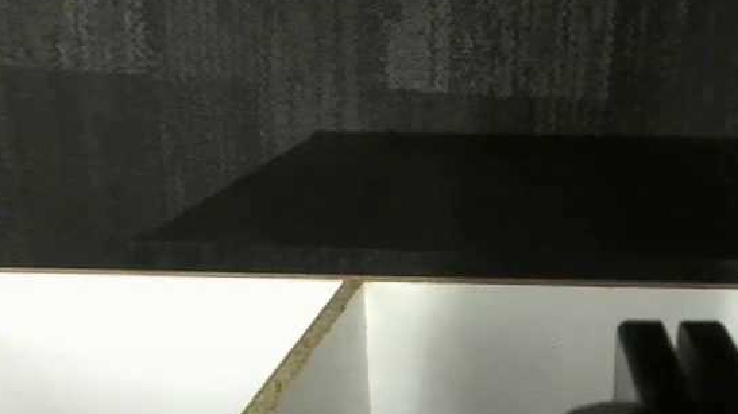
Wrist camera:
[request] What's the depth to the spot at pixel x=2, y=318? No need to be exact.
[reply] approximately 68 cm
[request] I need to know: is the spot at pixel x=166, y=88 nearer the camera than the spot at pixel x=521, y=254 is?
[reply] no
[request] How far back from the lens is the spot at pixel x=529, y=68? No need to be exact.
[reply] approximately 106 cm
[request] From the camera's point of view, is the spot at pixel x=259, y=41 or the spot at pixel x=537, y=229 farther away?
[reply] the spot at pixel x=259, y=41
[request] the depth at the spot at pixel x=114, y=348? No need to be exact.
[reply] approximately 66 cm
